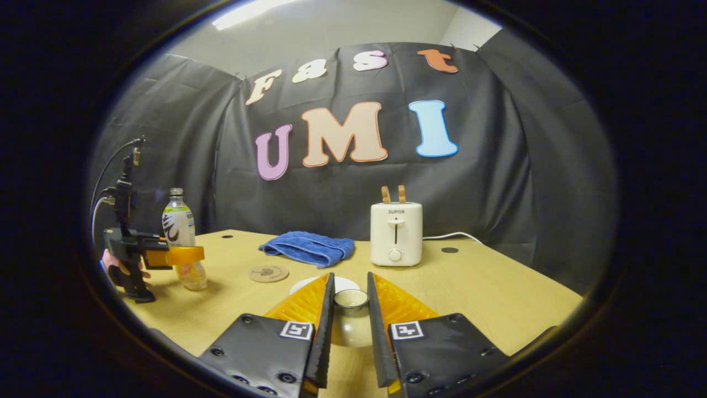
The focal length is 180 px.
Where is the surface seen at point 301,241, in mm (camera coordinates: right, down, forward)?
(-165, 138, 528)

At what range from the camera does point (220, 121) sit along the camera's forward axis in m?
0.876

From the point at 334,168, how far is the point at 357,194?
174 mm

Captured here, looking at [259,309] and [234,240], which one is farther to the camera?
[234,240]

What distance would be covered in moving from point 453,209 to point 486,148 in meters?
0.346

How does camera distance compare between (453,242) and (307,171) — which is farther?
(307,171)

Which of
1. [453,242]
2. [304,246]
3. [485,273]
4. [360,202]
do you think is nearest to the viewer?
[485,273]

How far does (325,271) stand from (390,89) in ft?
3.039

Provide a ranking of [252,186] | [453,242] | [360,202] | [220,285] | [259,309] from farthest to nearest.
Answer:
1. [252,186]
2. [360,202]
3. [453,242]
4. [220,285]
5. [259,309]

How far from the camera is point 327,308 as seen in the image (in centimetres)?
8.9

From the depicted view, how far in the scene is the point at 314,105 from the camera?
2.635 feet

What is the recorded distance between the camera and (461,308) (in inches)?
7.97

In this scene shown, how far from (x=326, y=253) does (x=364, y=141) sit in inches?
22.36

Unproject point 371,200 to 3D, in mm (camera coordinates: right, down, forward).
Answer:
(76, -14, 786)

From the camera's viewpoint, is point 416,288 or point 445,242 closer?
point 416,288

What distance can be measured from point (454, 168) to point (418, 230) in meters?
0.420

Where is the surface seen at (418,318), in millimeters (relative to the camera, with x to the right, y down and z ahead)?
(36, 72, 74)

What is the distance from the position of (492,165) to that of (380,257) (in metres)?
0.643

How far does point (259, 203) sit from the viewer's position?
0.946 meters

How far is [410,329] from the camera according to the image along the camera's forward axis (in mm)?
59

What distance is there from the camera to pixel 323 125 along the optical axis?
31.15 inches

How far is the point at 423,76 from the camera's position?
2.146ft

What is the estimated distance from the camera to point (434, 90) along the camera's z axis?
646 mm
